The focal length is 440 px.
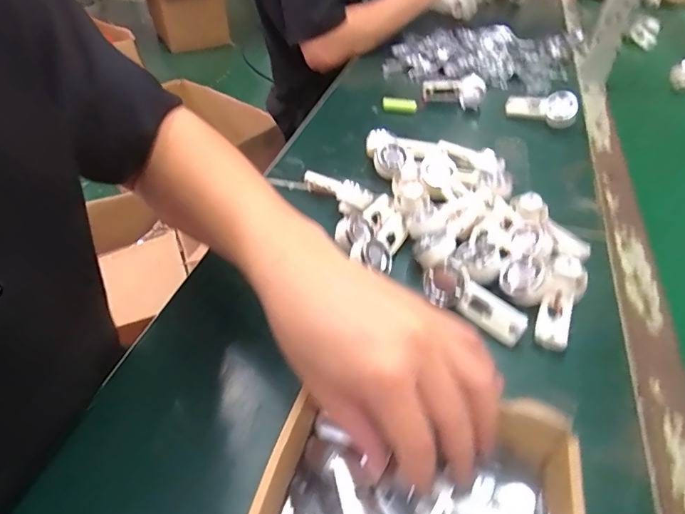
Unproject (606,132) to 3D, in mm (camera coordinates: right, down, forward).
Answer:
(371, -174, 615)

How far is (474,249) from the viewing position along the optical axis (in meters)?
0.409

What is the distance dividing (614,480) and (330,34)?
766 millimetres

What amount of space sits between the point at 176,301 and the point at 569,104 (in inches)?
21.65

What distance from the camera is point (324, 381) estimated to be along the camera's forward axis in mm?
252

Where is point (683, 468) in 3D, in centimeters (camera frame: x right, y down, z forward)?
(23.0, 14.3, 29.2)

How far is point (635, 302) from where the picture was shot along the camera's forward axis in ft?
1.318

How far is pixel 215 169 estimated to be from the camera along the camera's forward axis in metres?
0.339

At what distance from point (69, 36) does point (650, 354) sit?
1.572 feet

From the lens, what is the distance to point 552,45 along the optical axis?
78.9cm

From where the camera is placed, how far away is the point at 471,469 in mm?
266

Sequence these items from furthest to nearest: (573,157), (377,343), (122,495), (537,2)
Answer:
1. (537,2)
2. (573,157)
3. (122,495)
4. (377,343)

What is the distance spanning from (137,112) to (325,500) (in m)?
0.301

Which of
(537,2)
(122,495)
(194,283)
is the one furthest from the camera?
(537,2)

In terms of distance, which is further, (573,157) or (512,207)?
(573,157)

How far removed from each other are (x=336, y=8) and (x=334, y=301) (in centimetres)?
67.8

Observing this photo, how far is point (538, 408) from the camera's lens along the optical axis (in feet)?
0.876

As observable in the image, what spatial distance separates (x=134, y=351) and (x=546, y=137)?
1.845 feet

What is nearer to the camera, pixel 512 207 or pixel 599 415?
pixel 599 415

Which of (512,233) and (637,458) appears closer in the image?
(637,458)

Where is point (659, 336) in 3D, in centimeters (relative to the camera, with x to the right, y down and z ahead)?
(27.1, 6.8, 37.1)

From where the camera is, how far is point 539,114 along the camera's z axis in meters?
0.619

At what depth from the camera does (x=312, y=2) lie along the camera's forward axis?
739 mm
